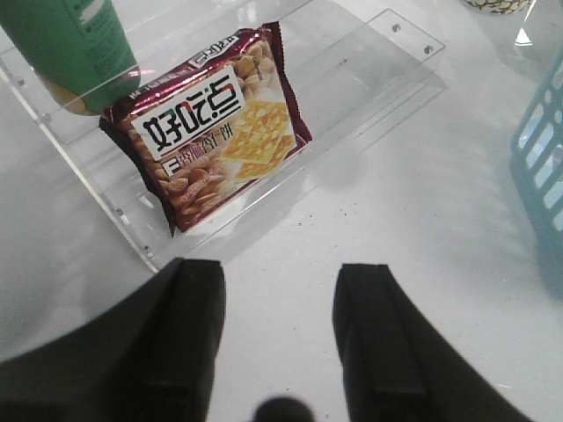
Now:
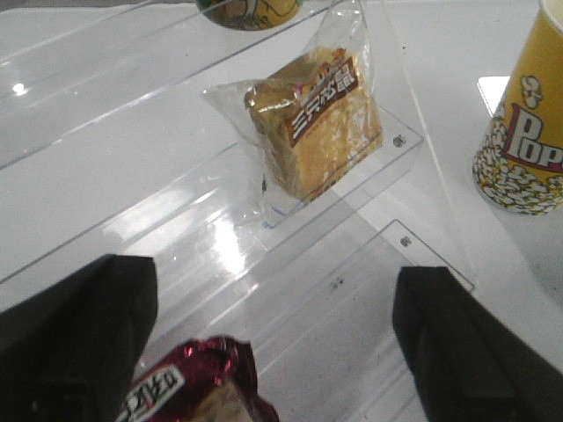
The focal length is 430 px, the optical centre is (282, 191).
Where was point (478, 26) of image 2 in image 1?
out of view
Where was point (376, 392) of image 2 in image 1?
[369, 124]
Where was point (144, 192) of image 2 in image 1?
[187, 8]
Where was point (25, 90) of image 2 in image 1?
out of view
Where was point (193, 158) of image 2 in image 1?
out of view
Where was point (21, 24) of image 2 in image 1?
out of view
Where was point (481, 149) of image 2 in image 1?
out of view
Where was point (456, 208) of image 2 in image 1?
[440, 12]
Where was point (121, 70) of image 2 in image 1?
out of view
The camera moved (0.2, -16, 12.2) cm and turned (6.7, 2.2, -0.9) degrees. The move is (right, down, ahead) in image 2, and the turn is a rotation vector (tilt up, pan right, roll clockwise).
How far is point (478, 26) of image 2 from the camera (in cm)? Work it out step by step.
Match in image 1: out of view, so can't triangulate
Depth ≈ 58.1 cm
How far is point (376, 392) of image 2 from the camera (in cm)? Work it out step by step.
Match in image 1: (369, 124)
Lens distortion: small
Corrected for the turn = (369, 124) rotated by (-6.7, -2.2, 0.9) degrees = (352, 176)
Disparity in y = 176 - 392 = -216 px
Pixels from centre = 176 - 191 = -15 px
Depth = (focal length · move down - pixels from centre · move ahead) / disparity = (430 · (-16) - (-15) · 12.2) / (-216) = (-6880 - (-183)) / (-216) = -6697 / (-216) = 31.0 cm
